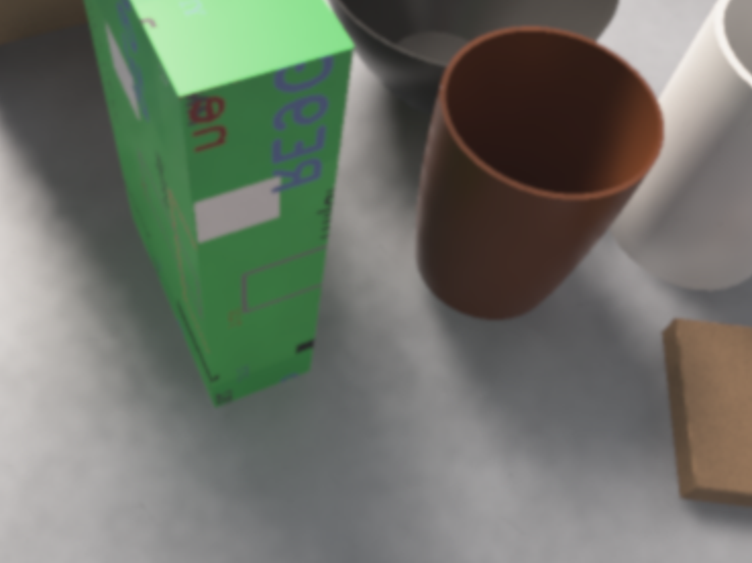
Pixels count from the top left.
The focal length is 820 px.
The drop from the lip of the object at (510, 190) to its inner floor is 92 millimetres.
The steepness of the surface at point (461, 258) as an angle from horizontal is 85 degrees.
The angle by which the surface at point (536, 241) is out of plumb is 2 degrees.
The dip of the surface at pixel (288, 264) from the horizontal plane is 90 degrees.
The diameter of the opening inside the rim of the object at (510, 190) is 77 millimetres.
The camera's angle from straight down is 32 degrees.
